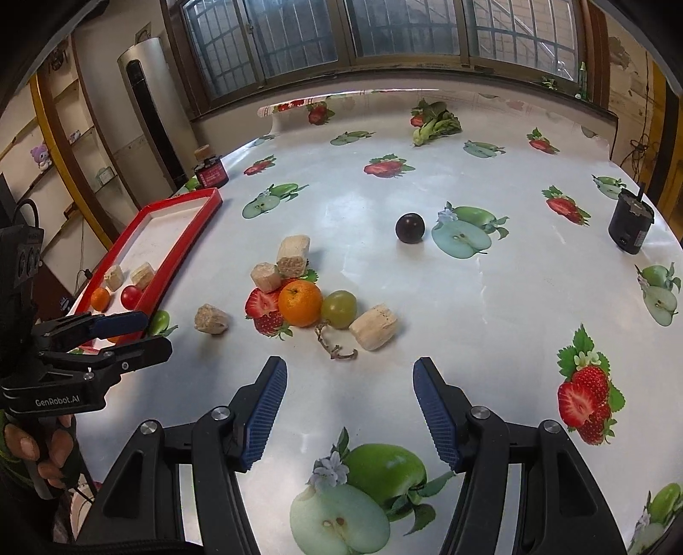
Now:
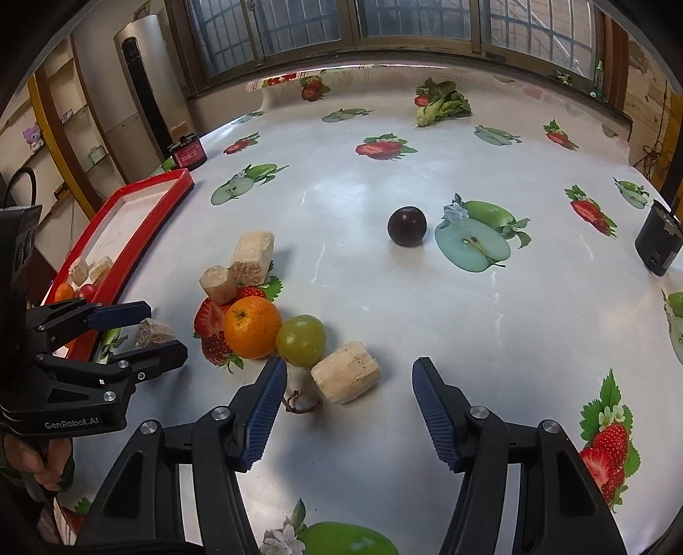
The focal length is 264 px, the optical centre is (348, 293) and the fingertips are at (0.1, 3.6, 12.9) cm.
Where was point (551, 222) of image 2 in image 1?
[528, 218]
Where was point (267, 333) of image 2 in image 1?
[314, 304]
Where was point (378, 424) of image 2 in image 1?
[401, 366]
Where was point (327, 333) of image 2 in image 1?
[357, 304]
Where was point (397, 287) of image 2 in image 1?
[405, 272]
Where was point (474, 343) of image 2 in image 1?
[465, 307]
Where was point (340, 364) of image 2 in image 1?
[371, 317]
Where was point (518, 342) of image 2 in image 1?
[500, 305]
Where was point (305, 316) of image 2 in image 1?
[341, 291]
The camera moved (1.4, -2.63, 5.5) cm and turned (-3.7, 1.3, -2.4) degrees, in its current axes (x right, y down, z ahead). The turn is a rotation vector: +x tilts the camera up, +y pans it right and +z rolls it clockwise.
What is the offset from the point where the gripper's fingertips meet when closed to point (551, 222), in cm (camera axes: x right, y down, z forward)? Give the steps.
Match in image 1: (528, 218)
Lens distortion: too large to triangulate
Depth ≈ 18.2 cm
Right of the camera ≈ 18.7 cm
Down from the camera ≈ -6.6 cm
Offset = (right, down, depth) - fingertips = (18.7, -6.6, 18.2) - (0.1, 3.6, 12.9) = (18.6, -10.2, 5.3) cm
If I closed now, would that point be between the fingertips? no
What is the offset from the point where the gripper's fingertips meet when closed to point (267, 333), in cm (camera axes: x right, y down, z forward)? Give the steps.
Match in image 1: (314, 304)
Lens distortion: small
Without the rotation = (314, 304) rotated by (3.7, -1.3, 2.4) degrees = (308, 285)
Disparity in y = 285 - 333 = -48 px
Pixels from centre = 285 - 293 = -8 px
Depth = (focal length × move down - pixels from centre × move ahead) / disparity = (264 × (-2.63) - (-8) × 5.5) / (-48) = (-694.32 - (-44)) / (-48) = -650.32 / (-48) = 13.5 cm
Right of the camera ≈ -4.3 cm
Down from the camera ≈ 2.1 cm
Offset = (right, down, depth) - fingertips = (-4.3, 2.1, 13.5) - (0.1, 3.6, 12.9) = (-4.4, -1.5, 0.6) cm
If I closed now, would that point be between the fingertips? maybe
